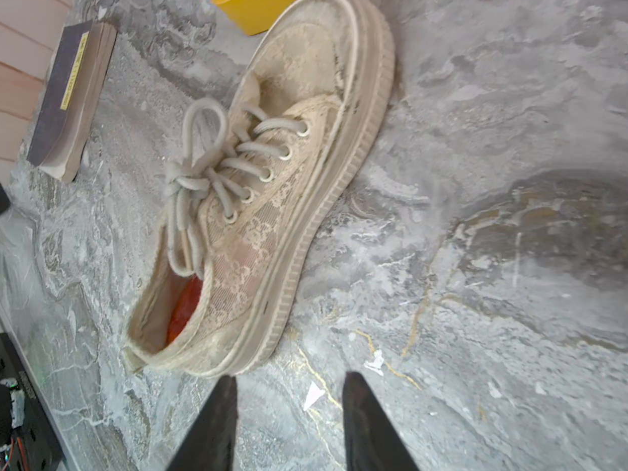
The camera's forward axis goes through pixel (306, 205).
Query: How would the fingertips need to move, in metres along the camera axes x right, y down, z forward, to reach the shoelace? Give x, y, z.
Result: (-0.055, -0.063, 0.088)
